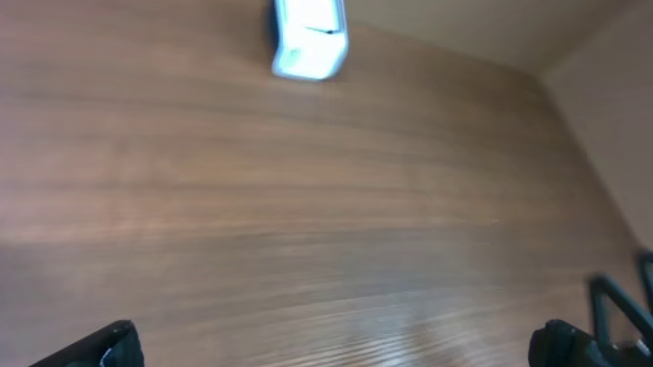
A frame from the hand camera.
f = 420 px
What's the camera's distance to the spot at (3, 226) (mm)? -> 324 mm
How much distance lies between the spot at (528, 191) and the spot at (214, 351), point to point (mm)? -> 583 mm
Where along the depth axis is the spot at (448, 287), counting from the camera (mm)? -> 504 mm
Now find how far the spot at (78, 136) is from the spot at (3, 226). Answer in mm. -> 100 mm
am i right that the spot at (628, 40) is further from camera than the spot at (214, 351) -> yep
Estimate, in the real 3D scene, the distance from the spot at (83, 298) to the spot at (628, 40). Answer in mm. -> 1074 mm
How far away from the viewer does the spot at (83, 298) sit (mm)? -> 323 mm
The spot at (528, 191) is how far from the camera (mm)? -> 702 mm
